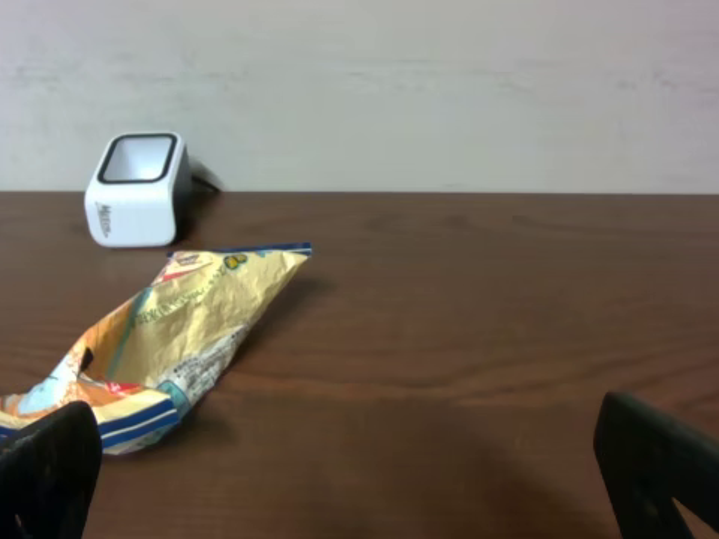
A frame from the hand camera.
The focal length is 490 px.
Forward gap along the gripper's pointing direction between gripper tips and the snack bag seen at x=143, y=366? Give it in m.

Approximately 0.187m.

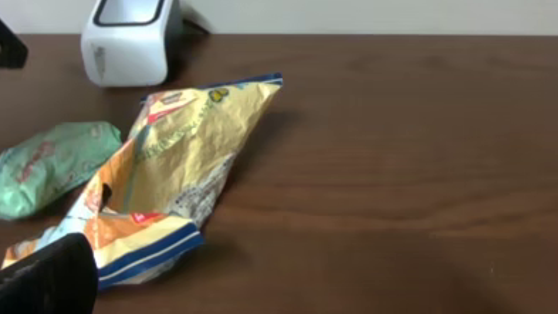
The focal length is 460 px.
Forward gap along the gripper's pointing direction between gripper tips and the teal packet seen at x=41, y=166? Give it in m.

Approximately 0.209m.

